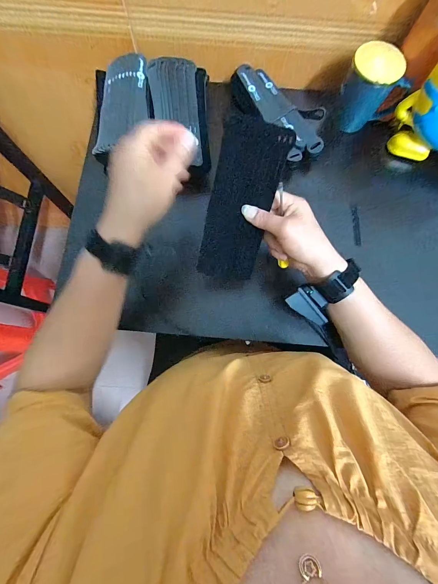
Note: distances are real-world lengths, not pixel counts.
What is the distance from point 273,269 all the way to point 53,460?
34.8 centimetres

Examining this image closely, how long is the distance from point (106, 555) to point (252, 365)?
20.4cm

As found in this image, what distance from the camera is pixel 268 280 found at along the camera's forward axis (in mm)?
423

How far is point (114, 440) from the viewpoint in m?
0.228

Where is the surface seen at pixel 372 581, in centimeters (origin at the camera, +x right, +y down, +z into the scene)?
(8.3, 15.6, 14.1)

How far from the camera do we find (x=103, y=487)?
0.187m

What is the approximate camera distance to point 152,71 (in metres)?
0.447

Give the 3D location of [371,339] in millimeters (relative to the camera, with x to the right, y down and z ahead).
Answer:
(200, 62, 342)

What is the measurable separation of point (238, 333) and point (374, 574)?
30.4 cm

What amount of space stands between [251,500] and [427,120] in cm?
57.3

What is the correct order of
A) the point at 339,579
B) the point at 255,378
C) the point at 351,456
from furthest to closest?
the point at 255,378 > the point at 351,456 > the point at 339,579

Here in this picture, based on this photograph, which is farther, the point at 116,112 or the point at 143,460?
the point at 116,112

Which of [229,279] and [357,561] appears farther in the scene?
[229,279]

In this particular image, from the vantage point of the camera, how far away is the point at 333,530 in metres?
0.160

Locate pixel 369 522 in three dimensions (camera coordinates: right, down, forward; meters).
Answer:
(0.091, 0.140, 0.158)

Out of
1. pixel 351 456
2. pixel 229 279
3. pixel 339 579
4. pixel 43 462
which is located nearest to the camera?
pixel 339 579

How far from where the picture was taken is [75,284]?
0.303 metres

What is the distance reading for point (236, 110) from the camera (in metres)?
0.477

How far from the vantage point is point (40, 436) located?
235mm

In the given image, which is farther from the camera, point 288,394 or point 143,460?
point 288,394

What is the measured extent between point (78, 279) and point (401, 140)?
22.82 inches

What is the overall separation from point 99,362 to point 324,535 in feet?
0.996

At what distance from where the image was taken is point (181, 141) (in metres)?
0.288
